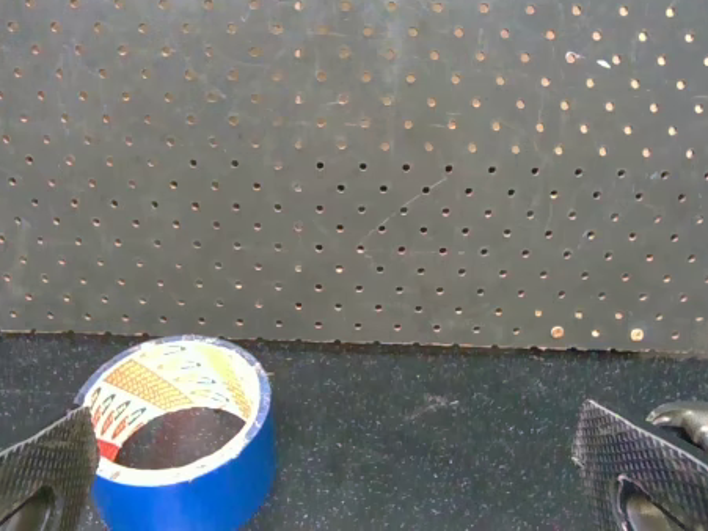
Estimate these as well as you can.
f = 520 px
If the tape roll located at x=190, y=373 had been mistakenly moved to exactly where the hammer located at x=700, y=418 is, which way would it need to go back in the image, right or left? Left
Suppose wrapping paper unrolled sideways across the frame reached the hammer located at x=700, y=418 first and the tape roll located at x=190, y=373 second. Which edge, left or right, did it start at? Right
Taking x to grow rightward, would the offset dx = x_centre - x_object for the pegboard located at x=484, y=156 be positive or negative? Negative
